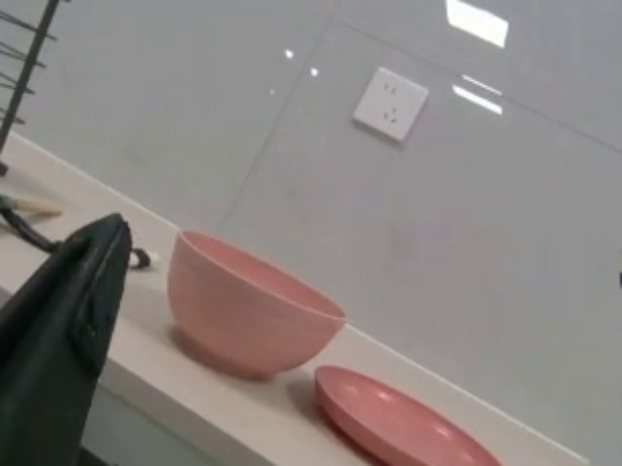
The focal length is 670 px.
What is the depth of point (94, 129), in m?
1.11
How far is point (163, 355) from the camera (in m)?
0.43
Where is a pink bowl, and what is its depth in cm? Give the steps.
Location: (257, 322)
Endpoints: (170, 279), (317, 353)
Apparent size = sqrt((317 - 170)^2 + (353 - 279)^2) = 165 px
Real size ≈ 11.8 cm
Depth = focal length * real size / apparent size = 670 * 11.8 / 165 = 47.9 cm
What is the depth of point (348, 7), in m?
0.97
